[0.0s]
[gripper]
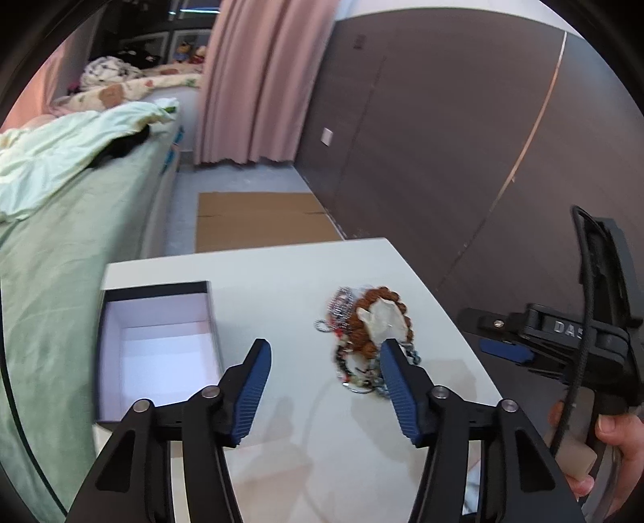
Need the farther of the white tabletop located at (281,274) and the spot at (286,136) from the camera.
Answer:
My answer is the spot at (286,136).
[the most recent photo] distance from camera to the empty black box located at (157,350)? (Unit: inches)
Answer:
Maybe 7.5 inches.
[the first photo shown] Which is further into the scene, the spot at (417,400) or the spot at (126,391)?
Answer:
The more distant is the spot at (126,391).
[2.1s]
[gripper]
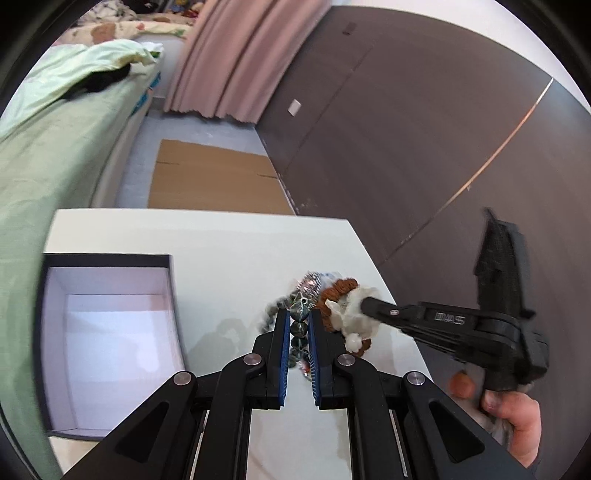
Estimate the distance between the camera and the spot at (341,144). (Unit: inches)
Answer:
Somewhere near 33.6 inches.
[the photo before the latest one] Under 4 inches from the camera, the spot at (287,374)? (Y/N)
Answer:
N.
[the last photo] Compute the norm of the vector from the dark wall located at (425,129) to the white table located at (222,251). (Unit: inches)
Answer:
approx 28.0 inches
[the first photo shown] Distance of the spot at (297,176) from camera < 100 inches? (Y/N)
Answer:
Y.
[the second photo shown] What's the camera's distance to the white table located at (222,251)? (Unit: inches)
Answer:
9.2 inches, roughly.
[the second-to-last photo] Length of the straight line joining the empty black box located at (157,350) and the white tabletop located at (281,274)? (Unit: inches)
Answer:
Around 6.8 inches.
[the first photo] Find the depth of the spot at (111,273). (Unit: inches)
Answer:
The spot at (111,273) sits about 8.8 inches away.
